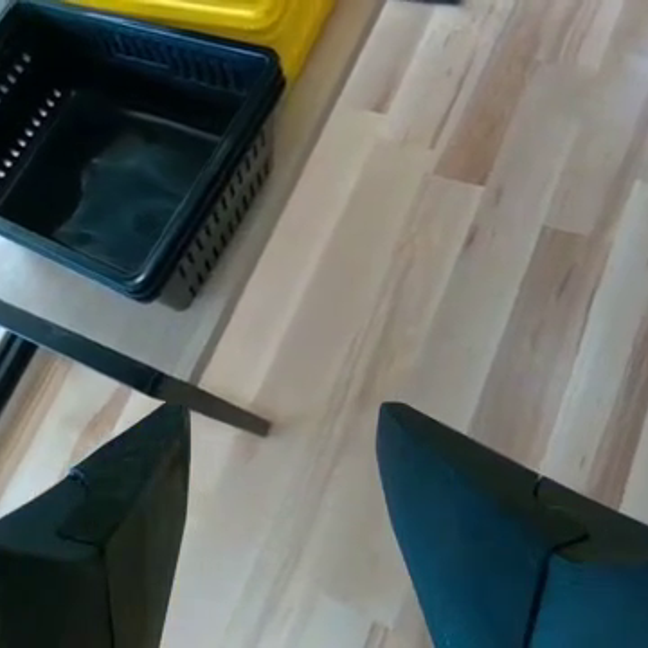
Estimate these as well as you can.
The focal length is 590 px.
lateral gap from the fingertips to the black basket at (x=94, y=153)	Left by 0.09 m
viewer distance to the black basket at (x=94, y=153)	0.30 m
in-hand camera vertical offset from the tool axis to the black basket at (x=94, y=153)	Up by 0.04 m
